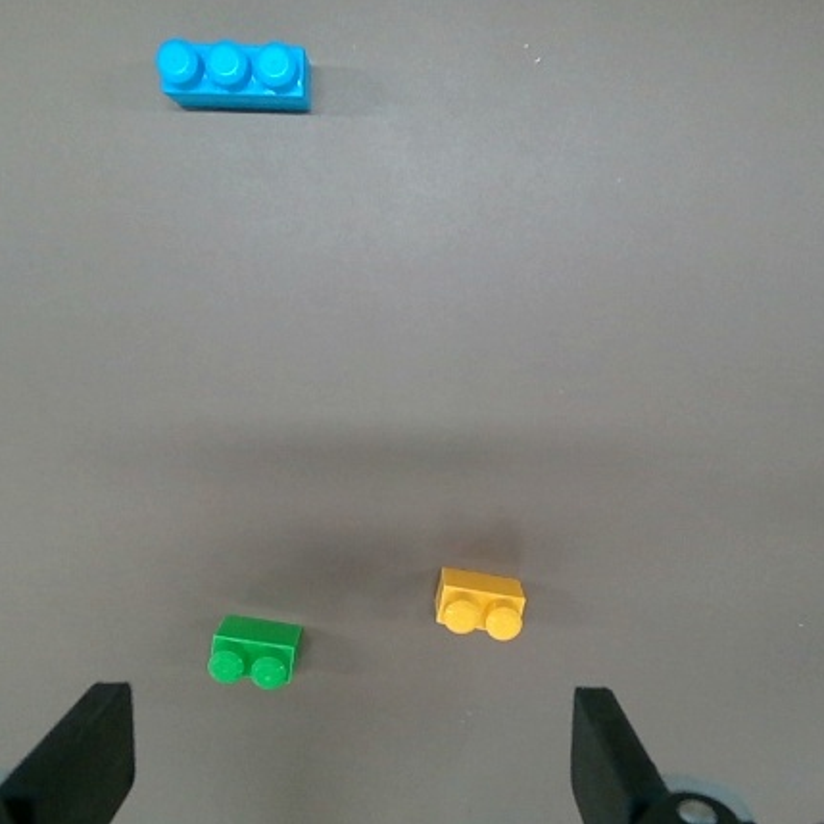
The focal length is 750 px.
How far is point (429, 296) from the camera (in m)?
0.549
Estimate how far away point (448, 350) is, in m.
0.556
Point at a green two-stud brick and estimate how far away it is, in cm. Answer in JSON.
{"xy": [254, 648], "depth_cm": 55.9}
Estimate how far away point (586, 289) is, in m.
0.548
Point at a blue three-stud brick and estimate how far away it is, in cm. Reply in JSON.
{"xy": [225, 75], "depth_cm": 47.7}
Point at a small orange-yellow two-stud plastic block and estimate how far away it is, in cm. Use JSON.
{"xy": [471, 600], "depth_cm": 55.4}
